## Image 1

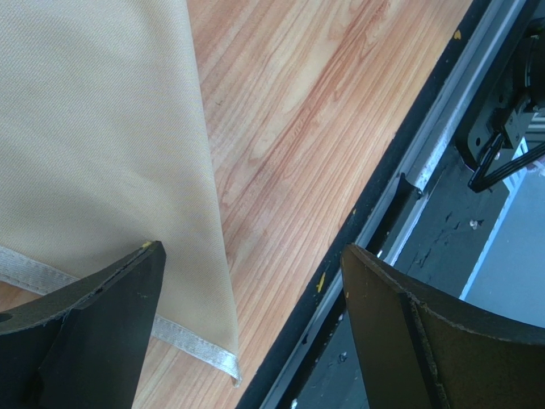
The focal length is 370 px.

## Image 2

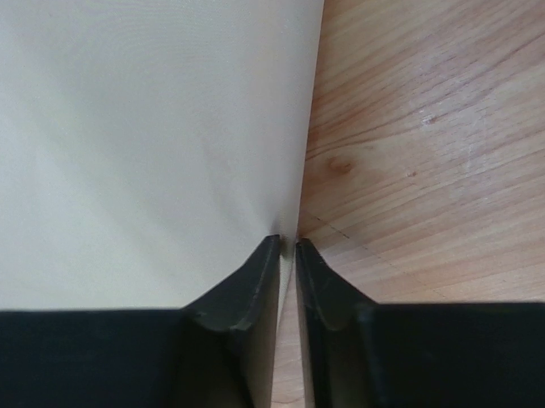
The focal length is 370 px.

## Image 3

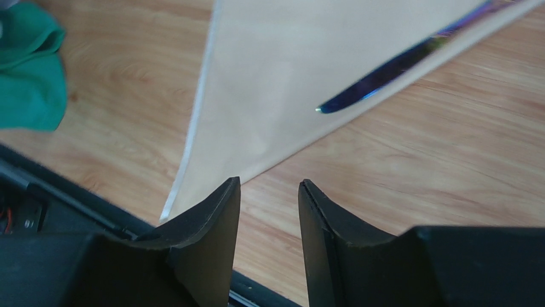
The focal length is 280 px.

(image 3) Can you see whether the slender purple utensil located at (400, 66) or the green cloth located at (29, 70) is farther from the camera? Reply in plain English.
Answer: The green cloth sits farther back.
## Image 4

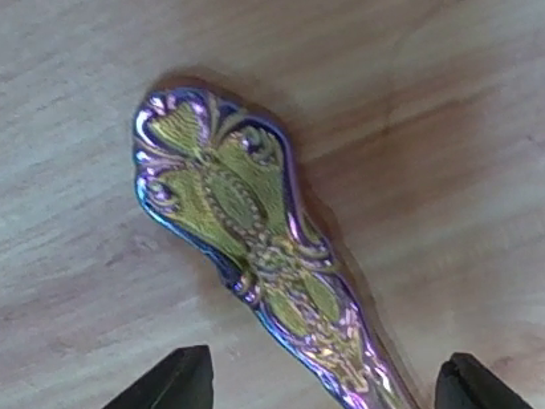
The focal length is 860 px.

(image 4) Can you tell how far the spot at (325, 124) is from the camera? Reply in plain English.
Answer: I'd estimate 138 mm.
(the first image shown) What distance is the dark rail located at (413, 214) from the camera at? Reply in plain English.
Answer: Its depth is about 257 mm.
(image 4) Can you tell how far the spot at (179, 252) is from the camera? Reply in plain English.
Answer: Approximately 152 mm.
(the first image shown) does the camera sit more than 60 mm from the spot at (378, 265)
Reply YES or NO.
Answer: YES
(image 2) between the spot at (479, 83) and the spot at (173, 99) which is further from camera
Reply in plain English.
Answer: Probably the spot at (173, 99).
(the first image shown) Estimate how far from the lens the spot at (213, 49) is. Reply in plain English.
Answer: That's 153 mm.
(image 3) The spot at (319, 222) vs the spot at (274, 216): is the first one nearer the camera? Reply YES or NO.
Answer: YES
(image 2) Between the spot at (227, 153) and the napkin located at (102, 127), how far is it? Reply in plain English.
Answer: Best guess: 51 mm.
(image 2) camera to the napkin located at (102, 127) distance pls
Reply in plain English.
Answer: Roughly 144 mm.
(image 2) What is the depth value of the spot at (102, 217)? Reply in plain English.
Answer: 168 mm, roughly.
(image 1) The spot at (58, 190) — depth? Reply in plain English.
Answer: It's 127 mm away.
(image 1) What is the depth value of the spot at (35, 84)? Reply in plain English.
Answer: It's about 117 mm away.
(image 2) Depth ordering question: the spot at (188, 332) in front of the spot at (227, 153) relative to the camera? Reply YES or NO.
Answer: YES
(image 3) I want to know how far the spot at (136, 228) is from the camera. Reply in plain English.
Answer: Roughly 378 mm.
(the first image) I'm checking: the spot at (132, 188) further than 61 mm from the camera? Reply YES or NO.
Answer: YES
